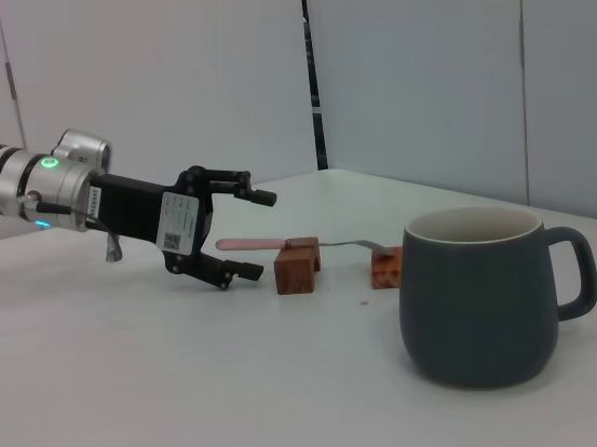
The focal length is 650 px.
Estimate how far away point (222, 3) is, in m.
0.911
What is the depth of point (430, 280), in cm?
36.6
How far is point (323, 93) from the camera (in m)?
1.013
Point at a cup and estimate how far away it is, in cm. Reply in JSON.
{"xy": [480, 312], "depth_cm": 35.8}
